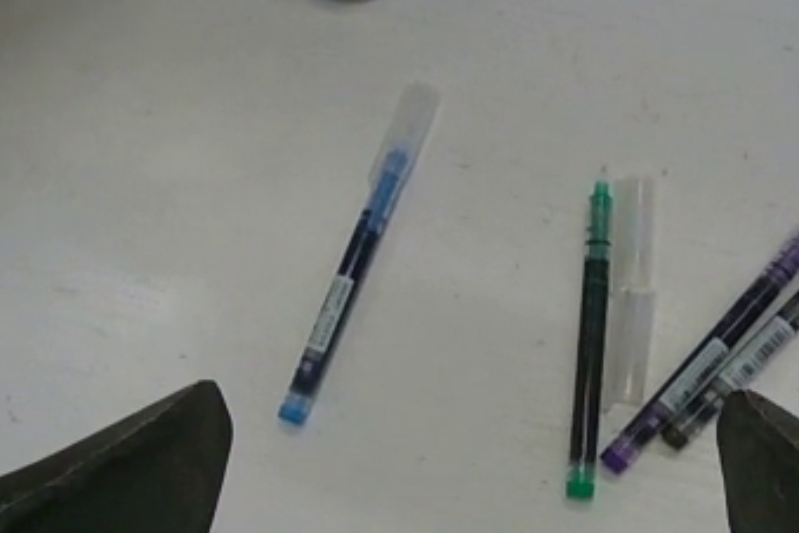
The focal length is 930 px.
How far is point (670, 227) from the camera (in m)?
0.344
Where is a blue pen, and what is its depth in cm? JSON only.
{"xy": [418, 104], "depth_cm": 37.3}
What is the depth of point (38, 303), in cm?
37.8
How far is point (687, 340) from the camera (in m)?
0.331
